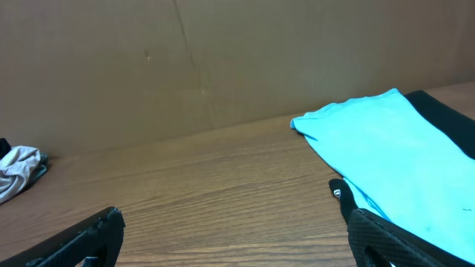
(1) Operator question: is the shirt at 386,156 to the gripper's left in this view?
Solution: no
(2) By how much should the gripper move forward to bring its tips level with the shirt at 386,156? (in cm)
Solution: about 25 centimeters
